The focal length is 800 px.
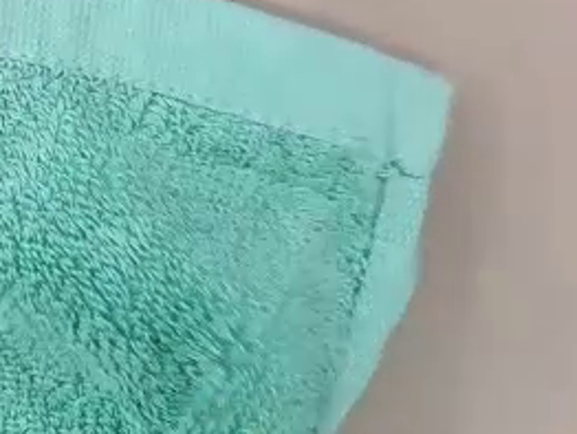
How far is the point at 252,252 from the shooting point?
13.2cm

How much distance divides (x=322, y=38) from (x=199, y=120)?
0.023 metres

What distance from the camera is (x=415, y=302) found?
141mm

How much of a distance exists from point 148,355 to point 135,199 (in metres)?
0.028

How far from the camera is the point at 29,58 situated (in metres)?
0.123

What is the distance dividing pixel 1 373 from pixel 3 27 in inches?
2.45

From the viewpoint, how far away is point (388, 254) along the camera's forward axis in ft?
0.436

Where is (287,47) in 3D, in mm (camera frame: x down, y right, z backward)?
(-27, 0, -124)

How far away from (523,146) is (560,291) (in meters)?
0.029

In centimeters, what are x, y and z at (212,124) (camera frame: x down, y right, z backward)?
(-1.5, -1.2, -12.6)

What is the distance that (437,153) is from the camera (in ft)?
0.425

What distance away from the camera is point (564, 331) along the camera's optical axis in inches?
5.68

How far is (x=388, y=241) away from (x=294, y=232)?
0.052 ft

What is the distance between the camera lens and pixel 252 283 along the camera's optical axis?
13.3cm

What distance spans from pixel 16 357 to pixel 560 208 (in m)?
0.101

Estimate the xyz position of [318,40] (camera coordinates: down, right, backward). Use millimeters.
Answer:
(-28, 5, -124)

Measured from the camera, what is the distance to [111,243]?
0.429ft

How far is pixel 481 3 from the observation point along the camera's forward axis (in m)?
0.126
